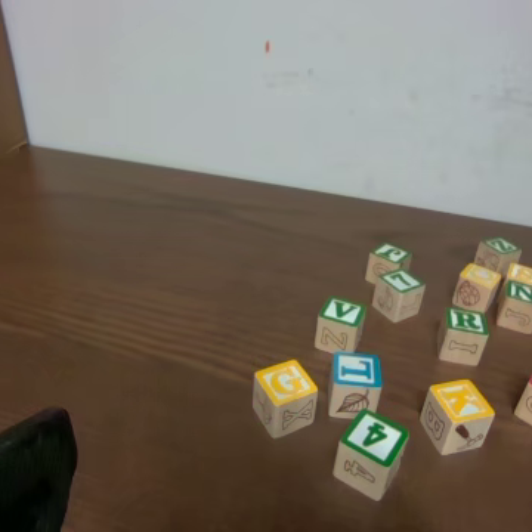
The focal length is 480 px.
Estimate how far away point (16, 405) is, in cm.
29.7
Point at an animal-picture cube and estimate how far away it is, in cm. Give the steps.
Position in the image: (457, 414)
Edges: (421, 423), (493, 409)
Span in the image = √((493 − 421)² + (423 − 409)²) = 73 px
True span ≈ 4.4 cm
Depth = focal length × true span ÷ span in the image = 480 × 4.4 ÷ 73 = 28.9 cm
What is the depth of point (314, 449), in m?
0.288
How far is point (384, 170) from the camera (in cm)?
60.1
